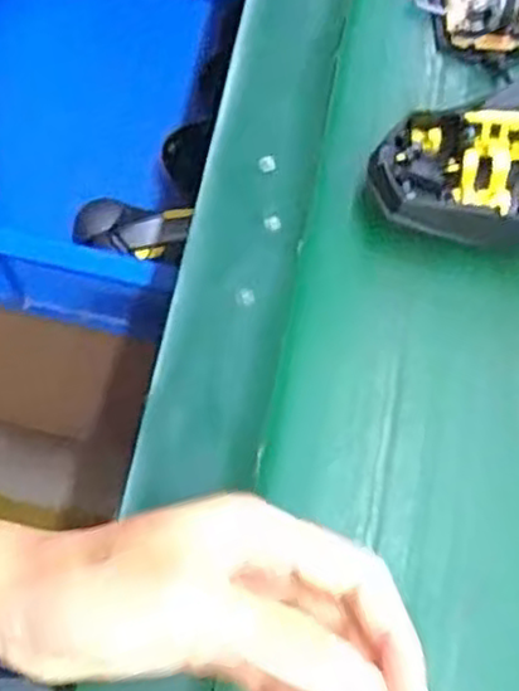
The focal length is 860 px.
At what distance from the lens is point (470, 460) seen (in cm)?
36.1

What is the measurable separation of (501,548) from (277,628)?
0.425 ft

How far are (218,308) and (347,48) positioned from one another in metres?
0.155

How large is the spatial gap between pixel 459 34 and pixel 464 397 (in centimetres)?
18.1

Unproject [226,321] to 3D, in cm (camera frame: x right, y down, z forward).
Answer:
(-1.5, -1.0, 36.8)

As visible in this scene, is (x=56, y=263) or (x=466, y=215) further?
(x=56, y=263)

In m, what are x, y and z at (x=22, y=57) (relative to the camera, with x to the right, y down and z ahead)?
(-0.238, -0.289, 0.842)

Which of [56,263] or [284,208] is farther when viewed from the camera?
[56,263]

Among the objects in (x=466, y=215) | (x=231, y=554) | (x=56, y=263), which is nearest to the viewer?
(x=231, y=554)

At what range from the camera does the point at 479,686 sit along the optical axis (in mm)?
332

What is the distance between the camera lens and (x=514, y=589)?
34.6cm

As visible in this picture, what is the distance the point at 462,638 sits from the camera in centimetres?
33.8

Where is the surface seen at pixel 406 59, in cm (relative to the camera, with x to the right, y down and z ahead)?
(7.2, -14.1, 42.5)

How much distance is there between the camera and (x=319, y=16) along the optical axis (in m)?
0.428

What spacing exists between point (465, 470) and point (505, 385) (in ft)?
0.135

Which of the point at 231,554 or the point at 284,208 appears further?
the point at 284,208

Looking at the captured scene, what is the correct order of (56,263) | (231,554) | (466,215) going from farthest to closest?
(56,263), (466,215), (231,554)

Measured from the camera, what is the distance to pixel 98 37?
84.3 cm

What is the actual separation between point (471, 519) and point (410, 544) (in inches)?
1.10

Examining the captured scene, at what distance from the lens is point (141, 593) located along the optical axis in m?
0.258

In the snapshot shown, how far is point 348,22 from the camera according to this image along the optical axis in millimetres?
430

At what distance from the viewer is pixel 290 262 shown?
386mm

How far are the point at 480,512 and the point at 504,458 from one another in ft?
0.083
